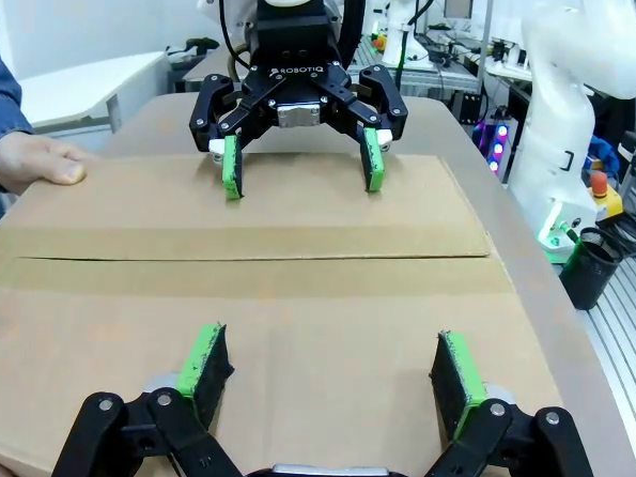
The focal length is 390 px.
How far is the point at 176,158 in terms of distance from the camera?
0.288m

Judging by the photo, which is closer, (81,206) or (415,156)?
(81,206)

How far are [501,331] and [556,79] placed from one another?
1.676ft

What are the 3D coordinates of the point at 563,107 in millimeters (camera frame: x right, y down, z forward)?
(373, -199, 484)

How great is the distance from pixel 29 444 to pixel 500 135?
7.030 feet

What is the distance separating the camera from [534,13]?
46.7 cm

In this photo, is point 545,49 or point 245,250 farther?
point 545,49

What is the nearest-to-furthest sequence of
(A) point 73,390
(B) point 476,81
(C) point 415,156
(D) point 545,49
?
(A) point 73,390
(C) point 415,156
(D) point 545,49
(B) point 476,81

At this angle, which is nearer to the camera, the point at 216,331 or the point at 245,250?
the point at 216,331

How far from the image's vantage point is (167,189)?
25.4cm

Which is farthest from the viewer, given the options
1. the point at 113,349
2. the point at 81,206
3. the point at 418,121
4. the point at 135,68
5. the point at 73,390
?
the point at 135,68

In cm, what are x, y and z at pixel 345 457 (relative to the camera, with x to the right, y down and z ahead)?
(0.9, 7.2, 11.4)

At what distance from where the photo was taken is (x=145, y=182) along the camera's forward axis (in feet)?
0.859

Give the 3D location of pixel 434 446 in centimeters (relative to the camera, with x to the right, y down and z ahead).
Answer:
(4.0, 7.1, 11.5)

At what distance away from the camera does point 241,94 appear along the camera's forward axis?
27.1 centimetres

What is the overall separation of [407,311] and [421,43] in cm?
200.4

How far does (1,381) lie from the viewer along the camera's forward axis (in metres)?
0.125

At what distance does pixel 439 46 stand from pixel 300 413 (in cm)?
209.1

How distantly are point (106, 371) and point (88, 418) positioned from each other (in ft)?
0.217

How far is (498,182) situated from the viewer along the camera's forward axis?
1.575 feet

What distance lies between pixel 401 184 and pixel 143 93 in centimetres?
234.3

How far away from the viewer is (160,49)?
97.87 inches

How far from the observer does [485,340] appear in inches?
6.02
